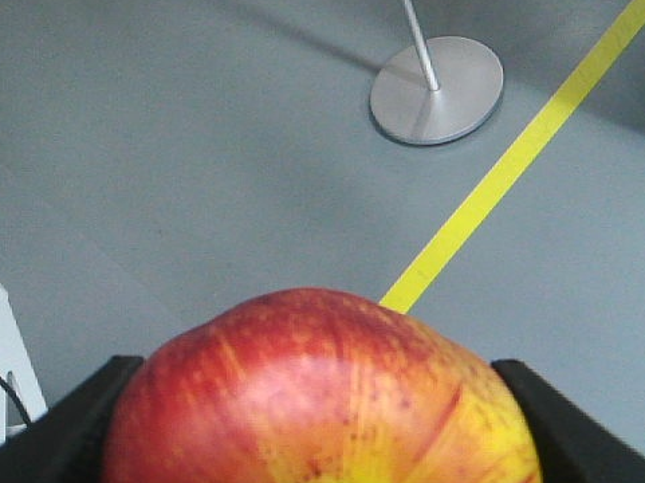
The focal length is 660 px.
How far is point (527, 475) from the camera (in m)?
0.09
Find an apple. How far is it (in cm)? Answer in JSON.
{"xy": [309, 439], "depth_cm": 8.9}
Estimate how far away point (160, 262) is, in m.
1.44
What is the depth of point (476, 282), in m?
1.18
